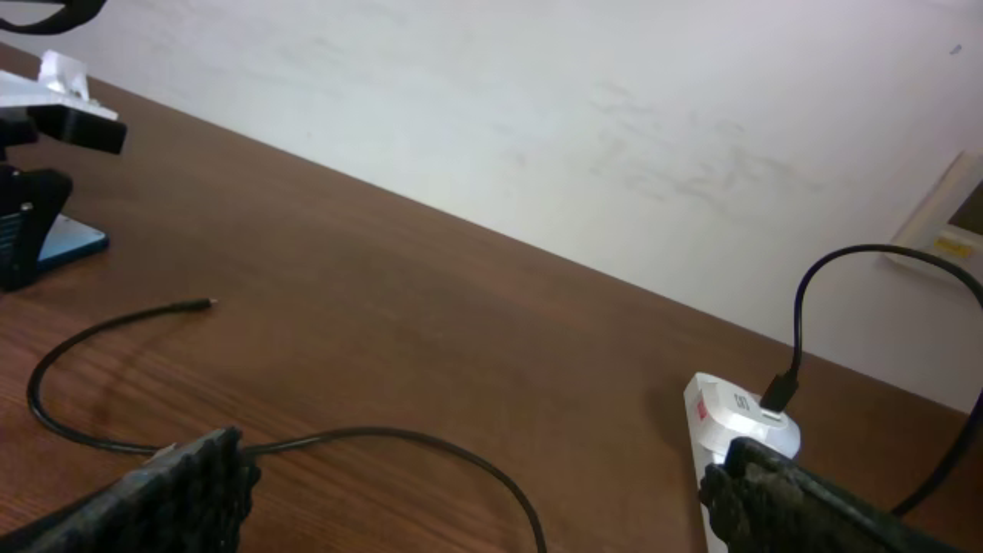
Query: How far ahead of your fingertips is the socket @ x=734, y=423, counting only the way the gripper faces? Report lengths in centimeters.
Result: Roughly 19.7 cm ahead of the tips.
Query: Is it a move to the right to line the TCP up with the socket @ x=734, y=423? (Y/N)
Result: Y
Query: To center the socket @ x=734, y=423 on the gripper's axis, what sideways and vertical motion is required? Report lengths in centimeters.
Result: Shift 16.9 cm right and 16.3 cm down.
